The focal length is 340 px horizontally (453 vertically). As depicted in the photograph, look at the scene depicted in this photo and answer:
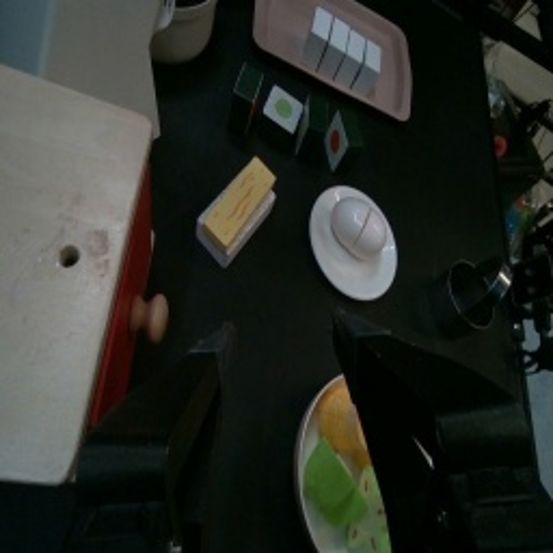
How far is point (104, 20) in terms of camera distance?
0.812 feet

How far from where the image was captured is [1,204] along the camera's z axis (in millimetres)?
177

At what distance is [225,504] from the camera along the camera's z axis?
28.4 centimetres

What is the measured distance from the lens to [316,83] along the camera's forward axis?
470 millimetres

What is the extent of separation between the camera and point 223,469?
29.2 cm

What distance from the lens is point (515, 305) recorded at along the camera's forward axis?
1.486 ft

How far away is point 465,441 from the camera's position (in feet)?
0.161

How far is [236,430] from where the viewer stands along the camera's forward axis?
306 millimetres

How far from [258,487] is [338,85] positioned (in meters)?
0.396

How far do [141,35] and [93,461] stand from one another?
292 millimetres

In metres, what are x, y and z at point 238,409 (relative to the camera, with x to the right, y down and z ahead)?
(-0.036, 0.090, 0.312)

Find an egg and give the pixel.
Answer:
[357,234]

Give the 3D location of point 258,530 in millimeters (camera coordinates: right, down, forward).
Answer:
(-16, 159, 284)

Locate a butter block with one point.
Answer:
(238,206)
